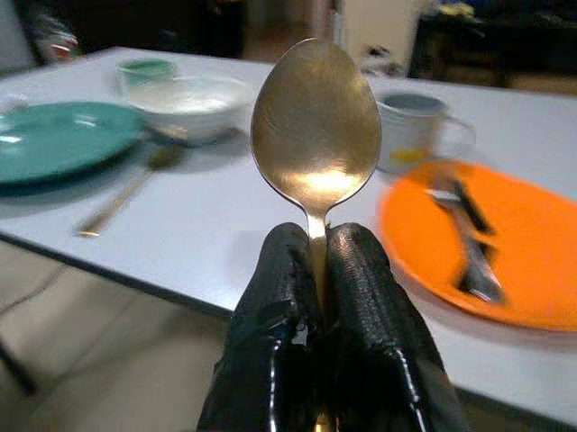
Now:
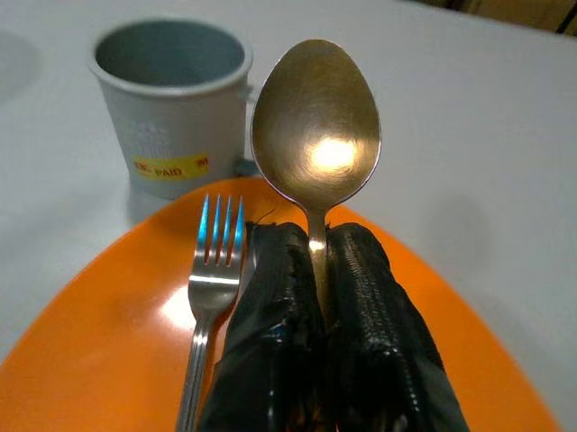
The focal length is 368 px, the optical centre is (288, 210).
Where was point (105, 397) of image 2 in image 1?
[437, 233]
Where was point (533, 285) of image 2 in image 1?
out of view
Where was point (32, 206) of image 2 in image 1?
hidden
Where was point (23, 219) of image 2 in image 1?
hidden
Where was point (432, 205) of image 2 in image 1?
[557, 174]
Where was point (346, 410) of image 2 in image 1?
on the gripper
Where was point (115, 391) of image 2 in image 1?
[441, 232]
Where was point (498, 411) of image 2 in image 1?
out of view
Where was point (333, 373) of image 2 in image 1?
on the gripper
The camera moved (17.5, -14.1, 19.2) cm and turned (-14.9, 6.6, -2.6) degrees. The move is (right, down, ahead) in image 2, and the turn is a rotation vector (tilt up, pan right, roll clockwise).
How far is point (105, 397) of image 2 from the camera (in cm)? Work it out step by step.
Same point in image 1: (437, 233)
Lens distortion: small
Corrected for the turn = (437, 233) rotated by (14.9, -6.6, 2.6) degrees = (392, 143)
Parallax in x = 392 - 105 = 287 px
Pixels from centre = 392 - 288 = 104 px
Depth = (focal length * move right - pixels from centre * move ahead) / parallax = (368 * 17.5 - 104 * 19.2) / 287 = (6440 - 1996.8) / 287 = 4443.2 / 287 = 15.5 cm
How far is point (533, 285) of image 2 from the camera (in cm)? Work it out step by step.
Same point in image 1: out of view, so can't triangulate
Depth by eye ~ 22.0 cm
